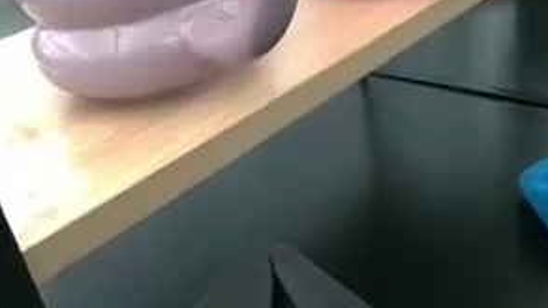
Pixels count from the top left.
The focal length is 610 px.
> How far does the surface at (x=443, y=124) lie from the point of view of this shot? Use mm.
460 millimeters
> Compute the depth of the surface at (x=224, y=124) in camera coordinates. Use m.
0.190 meters
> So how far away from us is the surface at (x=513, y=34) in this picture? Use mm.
571 millimeters
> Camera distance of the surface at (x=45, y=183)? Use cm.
17.4 centimeters
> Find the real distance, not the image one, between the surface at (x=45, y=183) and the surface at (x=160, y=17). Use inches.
2.5 inches
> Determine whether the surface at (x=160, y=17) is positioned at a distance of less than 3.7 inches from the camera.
no
